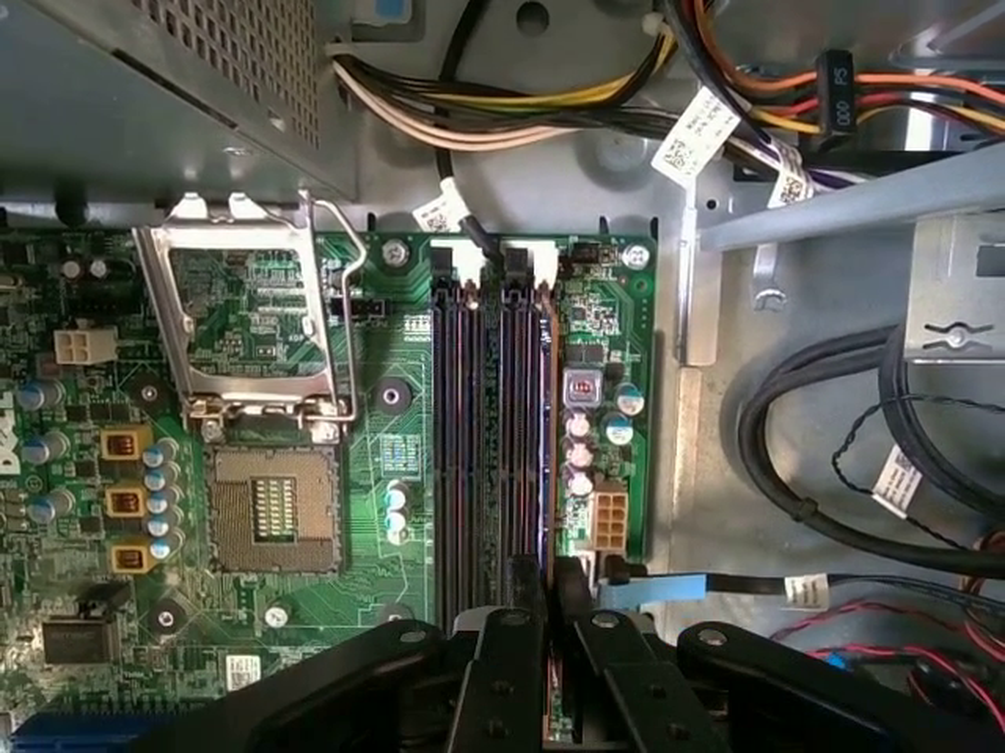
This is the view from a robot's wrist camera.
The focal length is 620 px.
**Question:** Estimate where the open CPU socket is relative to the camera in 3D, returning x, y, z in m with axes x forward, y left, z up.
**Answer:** [0.196, 0.071, -0.040]

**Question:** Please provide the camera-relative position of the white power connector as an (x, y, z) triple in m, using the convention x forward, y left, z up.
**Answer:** [0.188, -0.032, -0.039]

